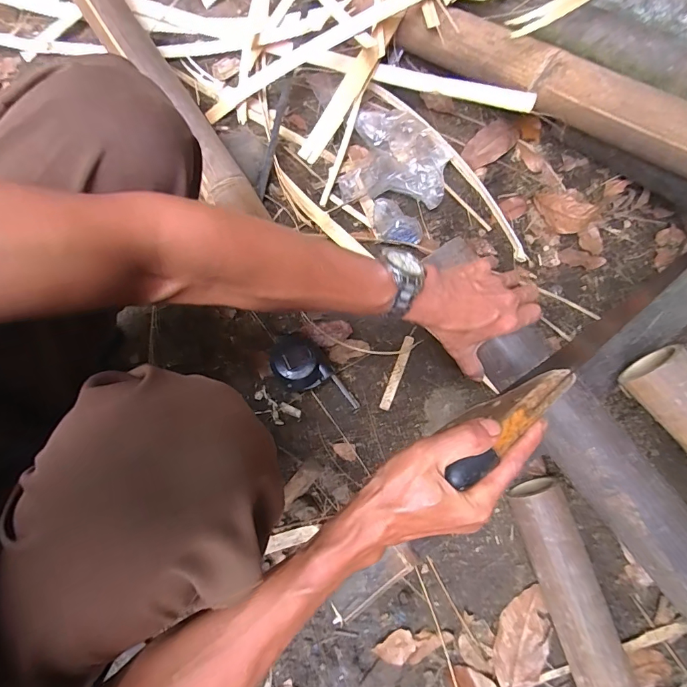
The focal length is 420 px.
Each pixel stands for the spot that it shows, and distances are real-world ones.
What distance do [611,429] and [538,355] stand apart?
10.3cm

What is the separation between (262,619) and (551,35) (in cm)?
80.9

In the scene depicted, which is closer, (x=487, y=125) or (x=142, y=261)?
(x=142, y=261)

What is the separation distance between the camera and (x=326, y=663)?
523mm

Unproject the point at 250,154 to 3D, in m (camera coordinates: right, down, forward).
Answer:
(-0.148, -0.302, 0.671)

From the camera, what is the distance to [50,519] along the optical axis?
176 mm

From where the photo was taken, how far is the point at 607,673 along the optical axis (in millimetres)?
463

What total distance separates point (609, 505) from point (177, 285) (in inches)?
17.73

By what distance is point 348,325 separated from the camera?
596mm

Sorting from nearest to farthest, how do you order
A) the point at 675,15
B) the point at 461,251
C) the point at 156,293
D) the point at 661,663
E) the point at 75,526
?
the point at 75,526
the point at 156,293
the point at 461,251
the point at 661,663
the point at 675,15

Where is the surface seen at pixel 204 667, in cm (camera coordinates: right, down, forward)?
(-9.4, 22.0, 28.5)

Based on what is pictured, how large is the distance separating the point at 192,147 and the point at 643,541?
0.537 m

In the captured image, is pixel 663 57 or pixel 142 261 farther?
pixel 663 57

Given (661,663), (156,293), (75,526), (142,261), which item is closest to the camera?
(75,526)

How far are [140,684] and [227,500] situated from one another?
0.666 feet

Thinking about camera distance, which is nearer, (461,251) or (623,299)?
(461,251)

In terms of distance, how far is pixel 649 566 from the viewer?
16.73 inches

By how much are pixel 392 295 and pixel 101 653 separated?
1.013 ft

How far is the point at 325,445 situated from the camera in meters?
0.577

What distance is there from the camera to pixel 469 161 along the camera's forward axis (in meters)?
0.734

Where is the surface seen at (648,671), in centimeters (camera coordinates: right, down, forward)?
(37.7, 40.5, 52.0)

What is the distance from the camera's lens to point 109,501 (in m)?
0.168

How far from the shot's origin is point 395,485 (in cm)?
30.2
